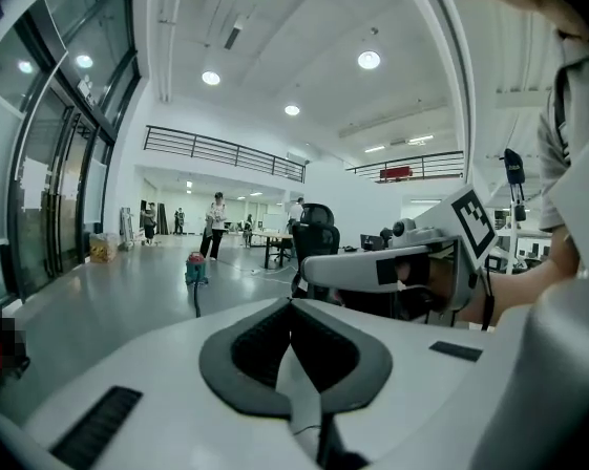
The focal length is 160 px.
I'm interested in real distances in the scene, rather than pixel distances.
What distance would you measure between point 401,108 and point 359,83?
224.7 centimetres

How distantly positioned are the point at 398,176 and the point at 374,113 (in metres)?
2.96

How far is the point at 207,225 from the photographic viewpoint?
345.9cm

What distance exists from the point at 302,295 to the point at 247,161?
5.65 m

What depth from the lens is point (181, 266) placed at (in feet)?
9.44

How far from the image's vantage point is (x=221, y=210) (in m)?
3.61

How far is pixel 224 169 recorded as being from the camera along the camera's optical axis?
4923 millimetres

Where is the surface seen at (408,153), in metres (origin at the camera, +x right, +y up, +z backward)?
(6.358, 4.333, -6.991)

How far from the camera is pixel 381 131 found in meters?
6.38

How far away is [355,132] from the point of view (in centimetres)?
677.7

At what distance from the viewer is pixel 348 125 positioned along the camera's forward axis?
642.4 cm

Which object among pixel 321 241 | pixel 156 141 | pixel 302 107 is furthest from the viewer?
pixel 302 107

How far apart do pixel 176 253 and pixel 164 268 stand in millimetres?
1349

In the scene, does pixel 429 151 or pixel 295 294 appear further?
pixel 429 151

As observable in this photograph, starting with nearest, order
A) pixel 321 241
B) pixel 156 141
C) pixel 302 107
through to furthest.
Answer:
pixel 321 241 → pixel 156 141 → pixel 302 107

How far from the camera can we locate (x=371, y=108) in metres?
5.00

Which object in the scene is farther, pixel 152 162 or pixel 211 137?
pixel 211 137

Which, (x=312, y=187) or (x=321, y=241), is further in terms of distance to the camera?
(x=312, y=187)

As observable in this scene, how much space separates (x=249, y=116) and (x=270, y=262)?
18.496ft

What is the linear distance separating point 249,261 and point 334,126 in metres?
7.22

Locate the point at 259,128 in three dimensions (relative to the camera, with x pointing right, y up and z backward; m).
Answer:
(-1.404, 4.356, -5.557)

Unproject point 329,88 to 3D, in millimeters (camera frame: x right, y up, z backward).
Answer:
(1317, 5250, -4304)

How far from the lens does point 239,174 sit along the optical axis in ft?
17.34
